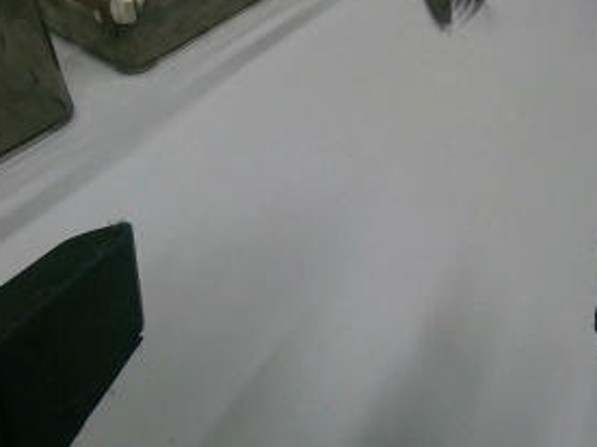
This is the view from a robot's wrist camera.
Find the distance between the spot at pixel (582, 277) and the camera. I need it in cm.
~16.6 cm.
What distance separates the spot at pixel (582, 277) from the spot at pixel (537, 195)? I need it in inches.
~1.5 in.
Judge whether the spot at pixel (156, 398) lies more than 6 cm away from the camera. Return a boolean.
True
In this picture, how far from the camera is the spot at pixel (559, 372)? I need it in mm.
~144 mm.
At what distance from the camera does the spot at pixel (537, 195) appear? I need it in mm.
~189 mm.
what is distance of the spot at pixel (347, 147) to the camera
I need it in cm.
~19.8 cm.
